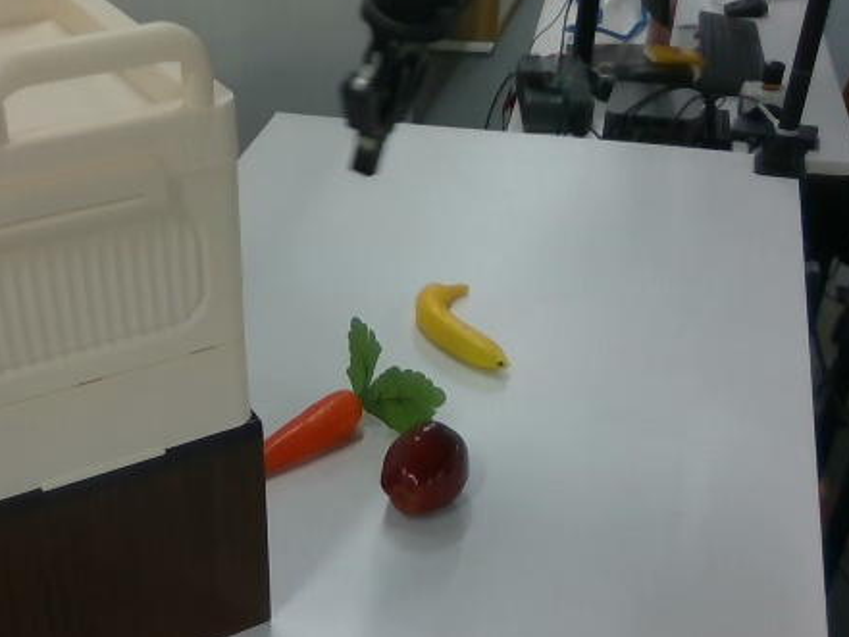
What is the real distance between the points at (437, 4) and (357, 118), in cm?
11.4
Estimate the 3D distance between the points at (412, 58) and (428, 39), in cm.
4.6
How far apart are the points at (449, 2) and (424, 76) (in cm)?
10.3
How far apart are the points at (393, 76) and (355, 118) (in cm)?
4.7
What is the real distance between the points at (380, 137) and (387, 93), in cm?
4.6
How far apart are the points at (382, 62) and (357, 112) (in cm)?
4.5
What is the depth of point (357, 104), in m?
0.944
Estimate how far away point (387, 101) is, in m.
0.976
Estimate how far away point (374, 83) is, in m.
0.952
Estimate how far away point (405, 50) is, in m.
0.947
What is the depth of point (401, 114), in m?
1.007
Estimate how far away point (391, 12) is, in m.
0.909
